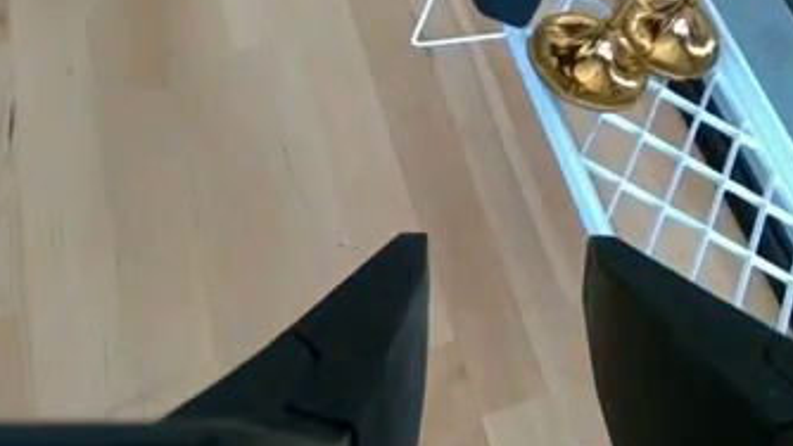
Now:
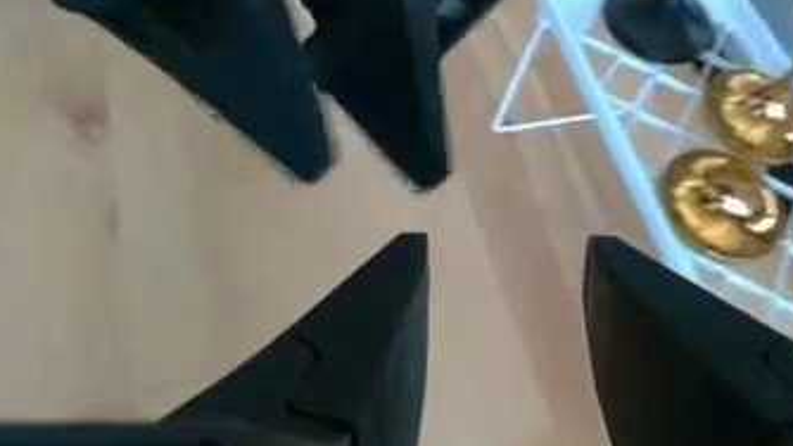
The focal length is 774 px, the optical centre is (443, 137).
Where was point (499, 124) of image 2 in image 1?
[417, 39]
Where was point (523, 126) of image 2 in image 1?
[440, 42]
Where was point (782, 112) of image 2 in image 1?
[686, 28]
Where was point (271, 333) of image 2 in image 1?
[174, 238]
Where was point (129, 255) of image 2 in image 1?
[27, 158]
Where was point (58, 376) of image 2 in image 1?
out of view
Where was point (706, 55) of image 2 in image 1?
out of view
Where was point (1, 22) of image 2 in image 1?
out of view
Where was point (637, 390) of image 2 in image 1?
on the gripper
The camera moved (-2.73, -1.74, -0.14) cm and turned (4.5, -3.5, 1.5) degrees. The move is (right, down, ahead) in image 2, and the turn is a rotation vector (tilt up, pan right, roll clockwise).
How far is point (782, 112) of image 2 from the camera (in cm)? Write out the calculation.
Same point in image 1: (686, 28)
Lens distortion: small
With the camera's turn undone = (686, 28) rotated by (-4.5, 3.5, -1.5) degrees = (735, 81)
Parallax in x = 735 - 782 = -47 px
Pixels from centre = 735 - 443 = 292 px
Depth = (focal length * move right - pixels from centre * move ahead) / parallax = (774 * (-2.73) - 292 * (-0.14)) / (-47) = (-2113.02 - (-40.88)) / (-47) = -2072.14 / (-47) = 44.1 cm
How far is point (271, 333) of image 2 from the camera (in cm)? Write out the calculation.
Same point in image 1: (174, 238)
Lens distortion: small
With the camera's turn undone = (174, 238) rotated by (-4.5, 3.5, -1.5) degrees = (226, 304)
Parallax in x = 226 - 271 = -45 px
Pixels from centre = 226 - 443 = -217 px
Depth = (focal length * move right - pixels from centre * move ahead) / parallax = (774 * (-2.73) - (-217) * (-0.14)) / (-45) = (-2113.02 - 30.38) / (-45) = -2143.4 / (-45) = 47.6 cm
